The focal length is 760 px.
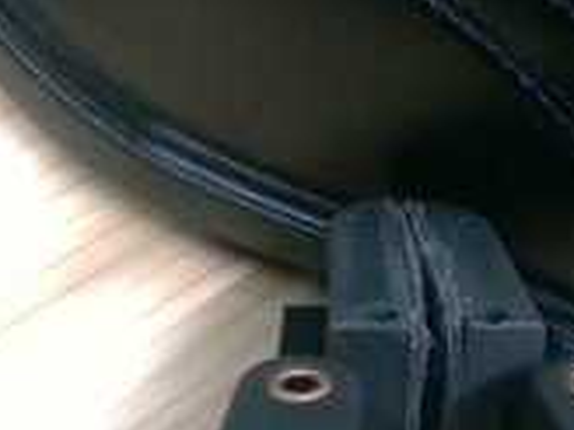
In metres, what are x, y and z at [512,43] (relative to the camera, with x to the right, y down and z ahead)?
(0.024, -0.018, 0.080)

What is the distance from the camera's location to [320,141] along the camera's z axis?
0.326 feet

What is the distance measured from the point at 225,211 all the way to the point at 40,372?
4.1 centimetres

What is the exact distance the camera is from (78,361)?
123 millimetres

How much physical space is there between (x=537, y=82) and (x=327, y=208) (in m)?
0.037

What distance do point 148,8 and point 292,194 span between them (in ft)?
0.114

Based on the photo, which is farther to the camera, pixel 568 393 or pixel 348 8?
pixel 348 8

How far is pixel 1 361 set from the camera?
0.121 m

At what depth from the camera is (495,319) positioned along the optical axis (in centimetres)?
7.8

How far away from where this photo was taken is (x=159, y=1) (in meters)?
0.112

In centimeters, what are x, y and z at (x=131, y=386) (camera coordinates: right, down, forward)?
(-2.5, 2.8, 12.2)

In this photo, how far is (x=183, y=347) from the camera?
0.127m

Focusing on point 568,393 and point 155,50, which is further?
point 155,50

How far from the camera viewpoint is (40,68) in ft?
0.356

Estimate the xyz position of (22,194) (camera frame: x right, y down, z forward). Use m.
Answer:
(-0.047, -0.004, 0.138)

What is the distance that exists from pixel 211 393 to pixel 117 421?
1.5 centimetres

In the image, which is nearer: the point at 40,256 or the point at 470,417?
the point at 470,417

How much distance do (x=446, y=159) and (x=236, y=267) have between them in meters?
0.045

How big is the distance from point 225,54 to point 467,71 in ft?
0.134

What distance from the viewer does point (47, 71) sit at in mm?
109

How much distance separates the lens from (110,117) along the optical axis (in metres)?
0.109
